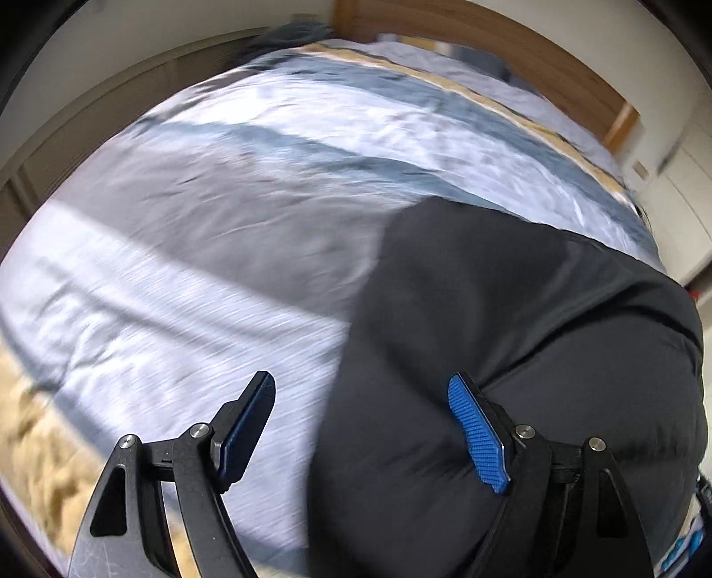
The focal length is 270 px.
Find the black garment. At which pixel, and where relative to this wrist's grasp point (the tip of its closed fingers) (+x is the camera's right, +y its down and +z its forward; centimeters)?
(511, 311), offset (10.8, -2.9, 4.6)

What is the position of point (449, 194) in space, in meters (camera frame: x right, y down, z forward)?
(0.113, -0.138, 0.320)

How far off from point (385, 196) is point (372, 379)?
8.22 inches

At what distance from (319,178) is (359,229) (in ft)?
0.29

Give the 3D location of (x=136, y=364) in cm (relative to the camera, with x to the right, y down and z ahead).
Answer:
(-17.0, 4.6, 15.2)

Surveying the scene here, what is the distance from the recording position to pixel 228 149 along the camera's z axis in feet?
0.95

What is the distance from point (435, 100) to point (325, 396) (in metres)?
0.75

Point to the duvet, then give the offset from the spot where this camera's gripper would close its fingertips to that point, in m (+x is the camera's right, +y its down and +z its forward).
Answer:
[222, 200], offset (-0.142, -0.140, 0.112)

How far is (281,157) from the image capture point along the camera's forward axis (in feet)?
0.97

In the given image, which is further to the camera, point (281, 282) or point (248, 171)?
point (248, 171)

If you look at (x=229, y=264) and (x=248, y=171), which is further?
(x=248, y=171)

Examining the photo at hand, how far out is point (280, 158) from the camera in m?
0.29

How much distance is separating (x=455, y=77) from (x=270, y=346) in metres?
1.26

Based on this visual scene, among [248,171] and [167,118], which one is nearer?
[248,171]

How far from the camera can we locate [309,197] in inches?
10.57

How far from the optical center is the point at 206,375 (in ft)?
0.54

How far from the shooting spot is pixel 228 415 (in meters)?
0.07

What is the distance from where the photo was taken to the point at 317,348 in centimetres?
19.5

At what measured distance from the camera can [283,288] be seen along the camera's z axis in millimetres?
212
